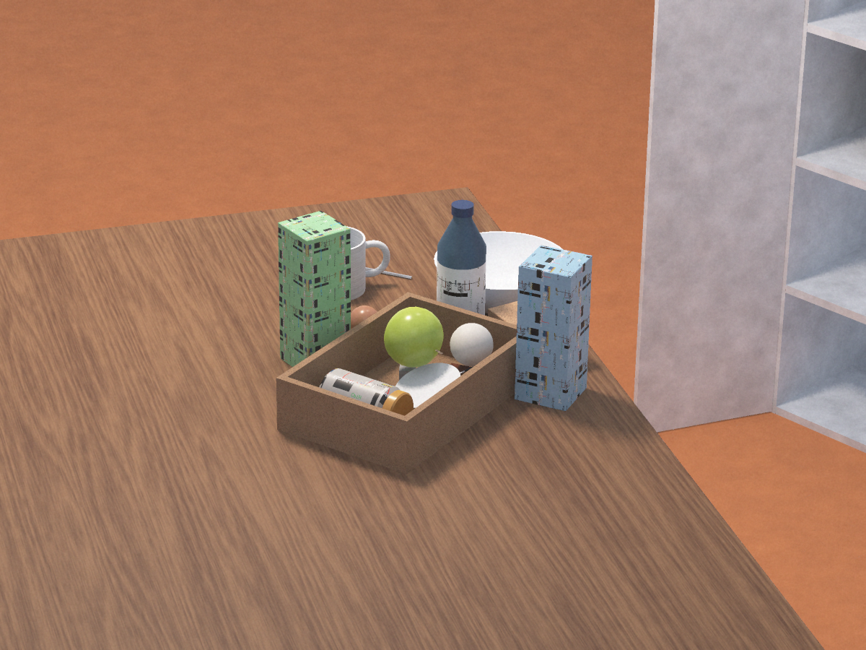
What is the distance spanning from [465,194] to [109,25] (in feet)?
8.84

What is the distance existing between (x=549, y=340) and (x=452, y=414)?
0.17 meters

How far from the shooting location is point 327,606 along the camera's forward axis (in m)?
2.97

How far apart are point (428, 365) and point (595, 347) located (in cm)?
159.7

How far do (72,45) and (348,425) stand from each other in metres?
3.30

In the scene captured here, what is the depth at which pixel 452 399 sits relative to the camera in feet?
10.80

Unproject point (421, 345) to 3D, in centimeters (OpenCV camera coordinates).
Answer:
(-1.4, 2.7, 337.0)

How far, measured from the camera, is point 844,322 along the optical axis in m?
4.82

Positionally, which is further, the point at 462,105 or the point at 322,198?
the point at 462,105

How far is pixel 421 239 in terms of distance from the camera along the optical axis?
3.86 meters

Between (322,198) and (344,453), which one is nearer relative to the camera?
(344,453)

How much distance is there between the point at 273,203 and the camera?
5552 millimetres

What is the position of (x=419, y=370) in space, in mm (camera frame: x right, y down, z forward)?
(-17, 59, 3406)

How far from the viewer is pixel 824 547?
433.8 cm

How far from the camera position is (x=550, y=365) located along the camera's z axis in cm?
337.1

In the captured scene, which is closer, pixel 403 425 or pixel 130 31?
pixel 403 425

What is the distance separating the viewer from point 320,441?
3304 mm
